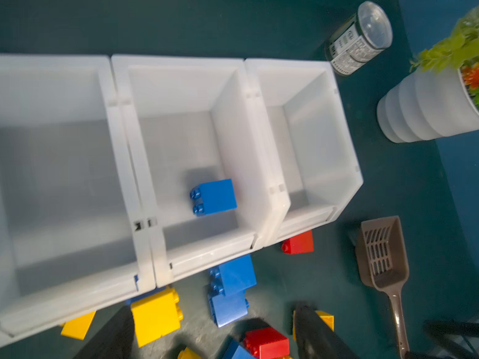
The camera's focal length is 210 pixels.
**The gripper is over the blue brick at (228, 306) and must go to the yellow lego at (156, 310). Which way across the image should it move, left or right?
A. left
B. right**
A

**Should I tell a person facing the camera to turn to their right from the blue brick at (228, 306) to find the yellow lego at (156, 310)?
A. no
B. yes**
B

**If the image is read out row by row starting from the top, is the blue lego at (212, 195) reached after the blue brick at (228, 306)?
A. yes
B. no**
B

